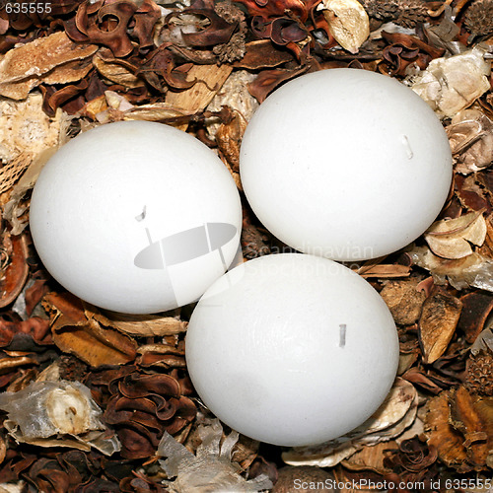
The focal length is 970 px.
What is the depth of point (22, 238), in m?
0.381
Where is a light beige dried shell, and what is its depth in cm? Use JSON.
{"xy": [364, 433], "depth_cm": 37.2}
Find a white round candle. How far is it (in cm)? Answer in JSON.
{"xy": [292, 350], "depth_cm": 32.0}
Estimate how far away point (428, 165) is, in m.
0.332
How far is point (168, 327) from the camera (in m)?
0.366
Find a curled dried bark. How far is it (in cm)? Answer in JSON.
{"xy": [146, 410], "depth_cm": 36.4}
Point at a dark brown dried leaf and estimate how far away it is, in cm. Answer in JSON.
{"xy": [438, 322], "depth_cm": 36.8}
